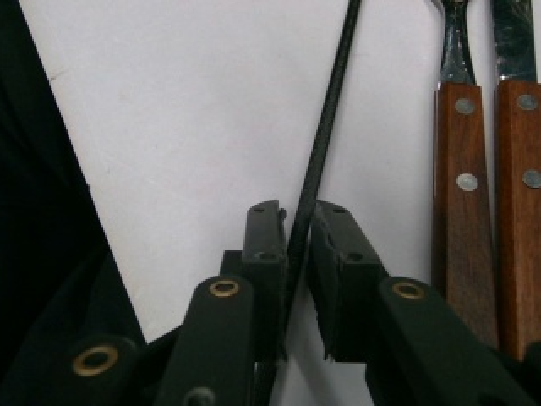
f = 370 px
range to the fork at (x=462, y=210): 11 cm
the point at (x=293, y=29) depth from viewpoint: 14 cm
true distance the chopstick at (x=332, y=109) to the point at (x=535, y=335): 9 cm
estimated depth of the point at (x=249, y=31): 14 cm
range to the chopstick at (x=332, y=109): 13 cm
